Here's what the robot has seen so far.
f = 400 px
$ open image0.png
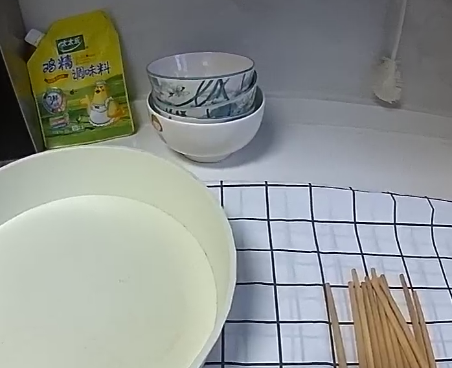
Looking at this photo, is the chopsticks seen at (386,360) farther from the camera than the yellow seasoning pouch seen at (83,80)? No.
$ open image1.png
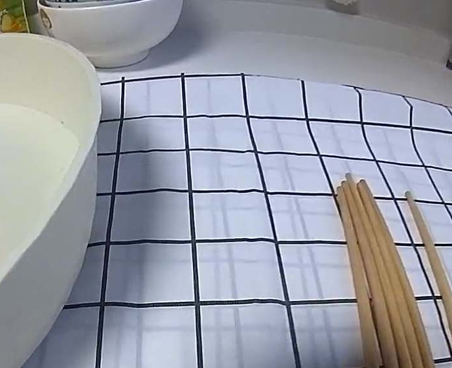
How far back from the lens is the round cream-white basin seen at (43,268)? The round cream-white basin seen at (43,268) appears at a camera distance of 12.3 cm.
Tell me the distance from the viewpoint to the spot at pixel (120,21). Looking through the camera, the spot at pixel (120,21) is about 30.6 cm away.
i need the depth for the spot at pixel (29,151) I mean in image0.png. The image puts the spot at pixel (29,151) at a depth of 48.3 cm.
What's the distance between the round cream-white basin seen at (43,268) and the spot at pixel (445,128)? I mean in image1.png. From the round cream-white basin seen at (43,268) to the spot at pixel (445,128) it is 33.0 cm.
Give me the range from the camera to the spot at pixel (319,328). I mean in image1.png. The spot at pixel (319,328) lies at roughly 18.5 cm from the camera.
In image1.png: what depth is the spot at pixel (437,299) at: The z-distance from the camera to the spot at pixel (437,299) is 20.6 cm.
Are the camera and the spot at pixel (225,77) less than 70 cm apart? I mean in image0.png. Yes.
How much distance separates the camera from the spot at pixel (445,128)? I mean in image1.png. The range from the camera to the spot at pixel (445,128) is 31.3 cm.
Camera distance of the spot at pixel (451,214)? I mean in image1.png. Seen from the camera, the spot at pixel (451,214) lies at a depth of 26.1 cm.
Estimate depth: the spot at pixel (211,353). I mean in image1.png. Seen from the camera, the spot at pixel (211,353) lies at a depth of 16.9 cm.
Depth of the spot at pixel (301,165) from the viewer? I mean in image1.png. Seen from the camera, the spot at pixel (301,165) lies at a depth of 27.3 cm.
